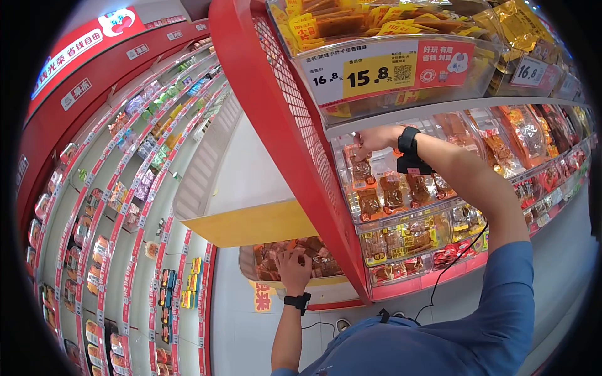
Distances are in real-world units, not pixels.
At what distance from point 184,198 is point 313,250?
1.244ft

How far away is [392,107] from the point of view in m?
0.187

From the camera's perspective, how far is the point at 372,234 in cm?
50.4

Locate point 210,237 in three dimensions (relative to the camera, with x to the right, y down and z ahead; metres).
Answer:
(-0.191, 0.088, 0.324)

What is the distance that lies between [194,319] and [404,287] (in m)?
1.578

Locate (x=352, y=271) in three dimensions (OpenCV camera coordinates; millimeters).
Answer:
(96, 182, 404)

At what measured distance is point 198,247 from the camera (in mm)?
1615

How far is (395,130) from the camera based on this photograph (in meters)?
0.292

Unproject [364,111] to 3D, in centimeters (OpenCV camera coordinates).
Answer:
(5.9, -8.7, 19.1)

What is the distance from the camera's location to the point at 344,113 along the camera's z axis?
19.9 cm

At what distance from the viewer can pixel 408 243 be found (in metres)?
0.479

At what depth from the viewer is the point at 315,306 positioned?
1.005 metres

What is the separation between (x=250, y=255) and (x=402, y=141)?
59.0 centimetres

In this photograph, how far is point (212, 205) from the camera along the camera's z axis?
1.418ft

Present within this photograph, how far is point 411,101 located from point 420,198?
0.729 feet

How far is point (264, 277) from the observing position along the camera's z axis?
0.571 m
